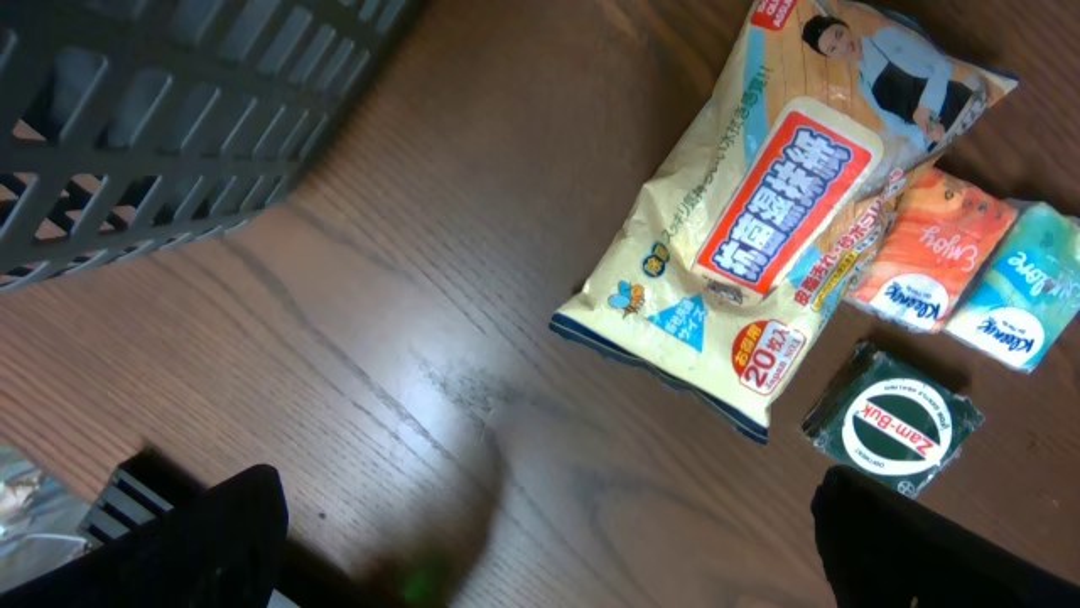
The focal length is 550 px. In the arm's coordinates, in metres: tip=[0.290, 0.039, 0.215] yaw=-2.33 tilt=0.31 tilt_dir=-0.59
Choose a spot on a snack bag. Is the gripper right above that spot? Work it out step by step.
Snack bag: at (841, 103)
Where the gripper would land: (562, 314)
Error right in the image ≈ 0.121 m
Error up in the image ≈ 0.102 m
Image right, in the arm's axes = (cos(yaw), sin(yaw)) = (cos(-2.33), sin(-2.33)) = (-0.688, -0.725)
Image up, in the arm's axes = (-sin(yaw), cos(yaw)) = (0.725, -0.688)
Move = error right × image right + error up × image up = 0.121 × (-0.688, -0.725) + 0.102 × (0.725, -0.688) = (-0.009, -0.158) m
Target = tip + move = (0.290, 0.039) + (-0.009, -0.158) = (0.281, -0.119) m
Distance to move = √((-0.009)² + (-0.158)²) = 0.158 m
Lined up (within 0.02 m)? 0.158 ≥ 0.02, so no
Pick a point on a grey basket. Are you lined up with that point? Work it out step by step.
Grey basket: at (174, 100)
Where the gripper would land: (562, 314)
Error right in the image ≈ -0.118 m
Error up in the image ≈ 0.084 m
Image right, in the arm's axes = (cos(yaw), sin(yaw)) = (cos(-2.33), sin(-2.33)) = (-0.688, -0.725)
Image up, in the arm's axes = (-sin(yaw), cos(yaw)) = (0.725, -0.688)
Move = error right × image right + error up × image up = -0.118 × (-0.688, -0.725) + 0.084 × (0.725, -0.688) = (0.142, 0.028) m
Target = tip + move = (0.290, 0.039) + (0.142, 0.028) = (0.432, 0.067) m
Distance to move = √(0.142² + 0.028²) = 0.145 m
Lined up (within 0.02 m)? 0.145 ≥ 0.02, so no
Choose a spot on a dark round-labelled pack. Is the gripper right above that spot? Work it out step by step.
Dark round-labelled pack: at (890, 423)
Where the gripper would land: (562, 314)
Error right in the image ≈ 0.175 m
Error up in the image ≈ -0.055 m
Image right, in the arm's axes = (cos(yaw), sin(yaw)) = (cos(-2.33), sin(-2.33)) = (-0.688, -0.725)
Image up, in the arm's axes = (-sin(yaw), cos(yaw)) = (0.725, -0.688)
Move = error right × image right + error up × image up = 0.175 × (-0.688, -0.725) + (-0.055) × (0.725, -0.688) = (-0.160, -0.089) m
Target = tip + move = (0.290, 0.039) + (-0.160, -0.089) = (0.130, -0.050) m
Distance to move = √((-0.160)² + (-0.089)²) = 0.183 m
Lined up (within 0.02 m)? 0.183 ≥ 0.02, so no
